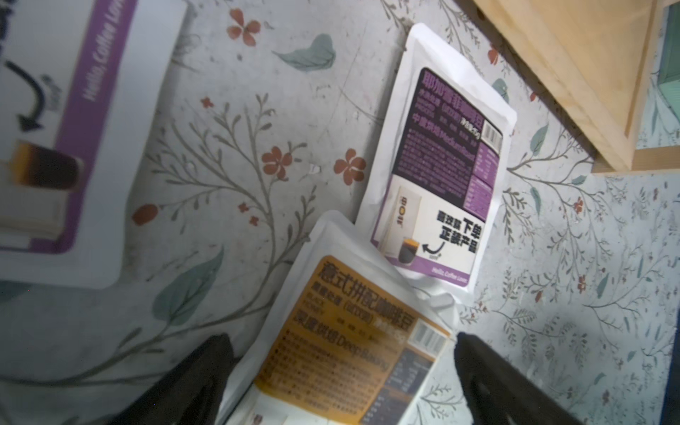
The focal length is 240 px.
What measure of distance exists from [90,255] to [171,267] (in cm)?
2.2

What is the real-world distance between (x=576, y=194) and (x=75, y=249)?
330 millimetres

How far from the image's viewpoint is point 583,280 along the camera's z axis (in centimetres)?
23.6

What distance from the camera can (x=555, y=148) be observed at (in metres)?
0.197

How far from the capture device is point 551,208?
0.201m

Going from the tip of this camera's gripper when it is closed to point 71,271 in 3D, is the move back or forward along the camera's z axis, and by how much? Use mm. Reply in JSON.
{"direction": "back", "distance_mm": 24}

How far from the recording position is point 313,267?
0.317 ft

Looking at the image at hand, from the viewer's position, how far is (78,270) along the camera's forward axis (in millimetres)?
72

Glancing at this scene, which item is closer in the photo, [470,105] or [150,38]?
[150,38]

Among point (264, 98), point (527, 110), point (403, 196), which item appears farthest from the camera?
point (527, 110)

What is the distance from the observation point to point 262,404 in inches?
3.86

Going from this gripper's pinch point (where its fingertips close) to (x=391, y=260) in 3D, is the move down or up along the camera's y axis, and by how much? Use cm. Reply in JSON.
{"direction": "up", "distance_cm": 2.8}

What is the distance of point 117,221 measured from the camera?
7.5 cm

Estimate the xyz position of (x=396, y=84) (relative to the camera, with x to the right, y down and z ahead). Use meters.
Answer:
(0.029, -0.061, 0.122)

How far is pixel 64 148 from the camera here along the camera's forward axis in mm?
66

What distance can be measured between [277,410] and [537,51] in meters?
0.220

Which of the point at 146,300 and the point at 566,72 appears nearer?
the point at 146,300

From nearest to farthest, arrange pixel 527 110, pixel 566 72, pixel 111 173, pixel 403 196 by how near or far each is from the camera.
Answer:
pixel 111 173 → pixel 403 196 → pixel 566 72 → pixel 527 110

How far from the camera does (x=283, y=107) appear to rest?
100 mm

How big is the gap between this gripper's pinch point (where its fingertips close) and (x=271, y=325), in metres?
0.030

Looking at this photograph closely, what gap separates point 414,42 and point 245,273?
0.444 feet

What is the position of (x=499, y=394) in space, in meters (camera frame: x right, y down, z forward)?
(0.047, 0.050, 0.070)

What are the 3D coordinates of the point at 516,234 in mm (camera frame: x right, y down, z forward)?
(134, 16, 180)

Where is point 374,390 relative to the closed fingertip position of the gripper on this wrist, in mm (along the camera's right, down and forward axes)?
(16, 25, 13)

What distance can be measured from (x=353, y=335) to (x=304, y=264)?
35 mm

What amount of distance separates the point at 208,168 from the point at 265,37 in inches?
2.15

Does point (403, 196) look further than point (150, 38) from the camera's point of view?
Yes
